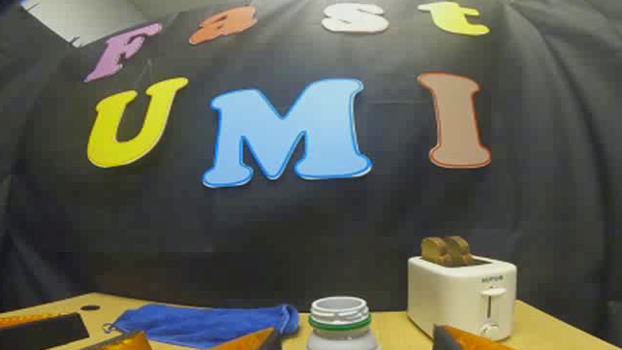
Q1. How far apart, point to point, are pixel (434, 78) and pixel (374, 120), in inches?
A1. 8.4

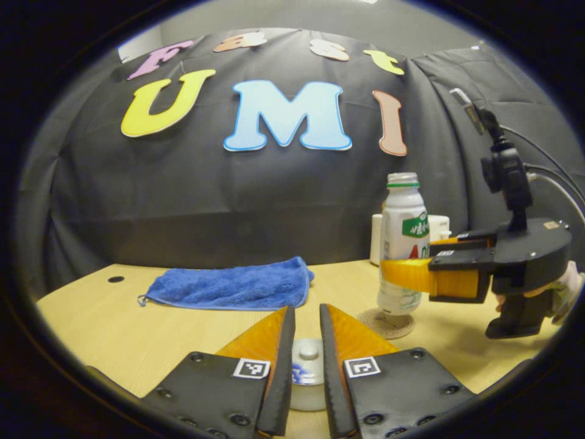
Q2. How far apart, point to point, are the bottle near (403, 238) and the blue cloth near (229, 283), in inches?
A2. 14.2

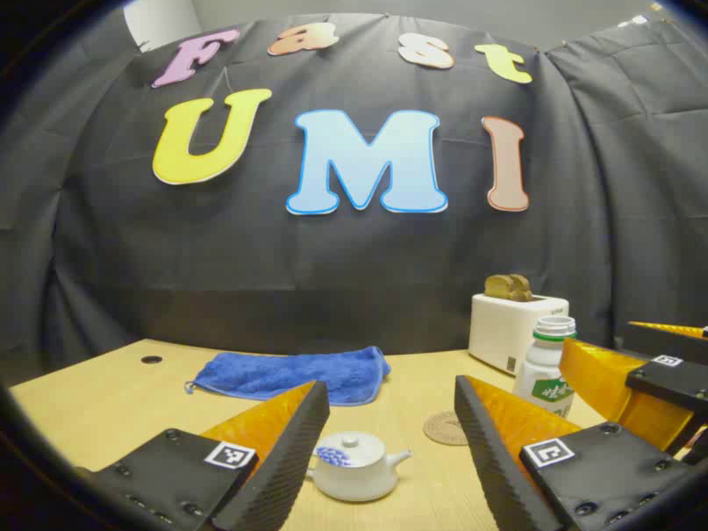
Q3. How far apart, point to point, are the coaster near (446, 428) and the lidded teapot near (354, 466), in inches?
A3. 8.5

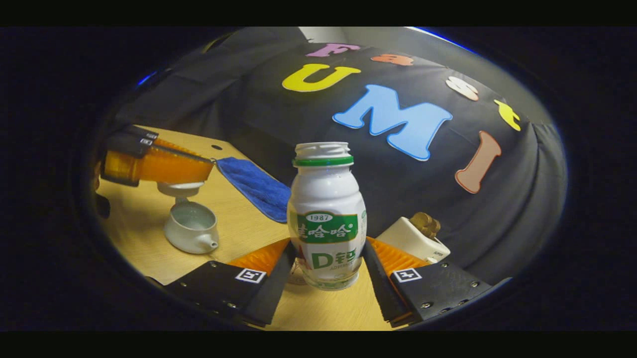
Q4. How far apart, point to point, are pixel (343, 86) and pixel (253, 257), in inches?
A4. 26.0

